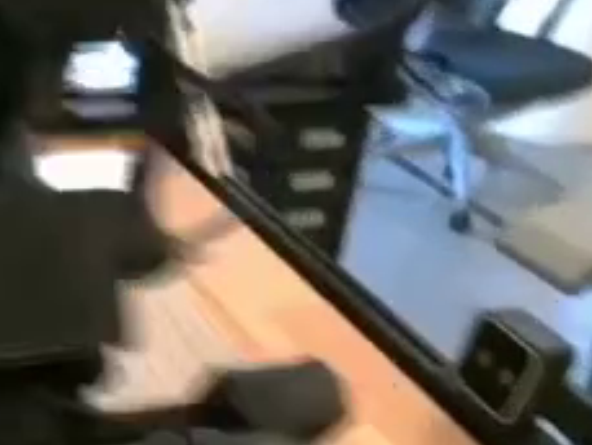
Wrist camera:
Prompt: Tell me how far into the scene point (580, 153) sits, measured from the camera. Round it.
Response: The depth of point (580, 153) is 132 inches.

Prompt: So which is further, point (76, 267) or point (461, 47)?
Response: Of point (76, 267) and point (461, 47), the more distant from the viewpoint is point (461, 47).

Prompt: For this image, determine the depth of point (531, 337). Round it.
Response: From the lens, point (531, 337) is about 17 inches away.

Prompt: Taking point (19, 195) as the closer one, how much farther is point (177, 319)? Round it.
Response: Point (177, 319) is more remote from the camera than point (19, 195) by 14 inches.

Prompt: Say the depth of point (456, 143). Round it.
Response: The distance between the lens and point (456, 143) is 117 inches.

